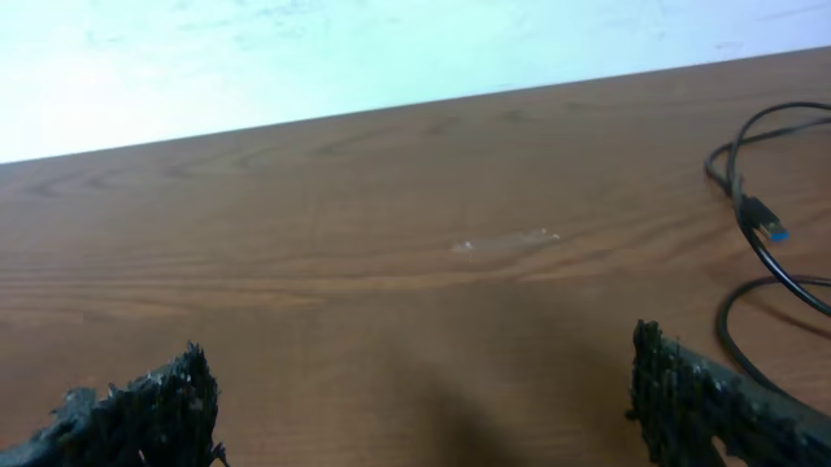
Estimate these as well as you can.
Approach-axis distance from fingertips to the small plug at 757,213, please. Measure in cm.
21.8
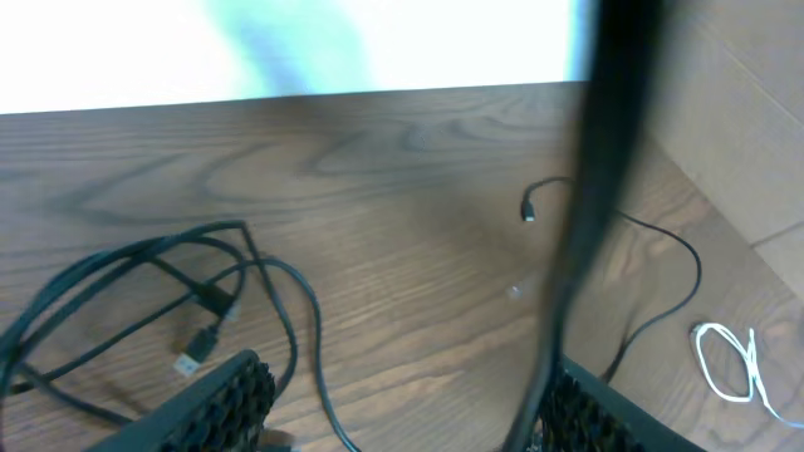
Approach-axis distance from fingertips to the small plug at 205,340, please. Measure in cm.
16.0
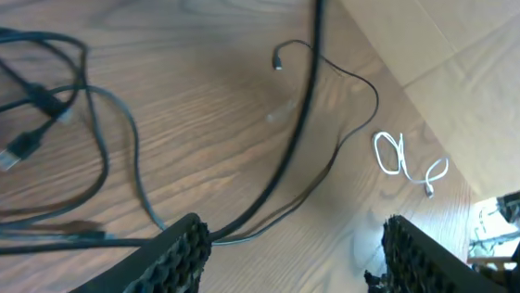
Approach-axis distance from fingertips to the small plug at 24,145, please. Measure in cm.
15.5
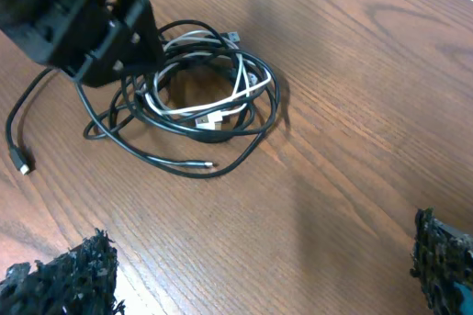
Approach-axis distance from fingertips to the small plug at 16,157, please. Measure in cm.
17.8
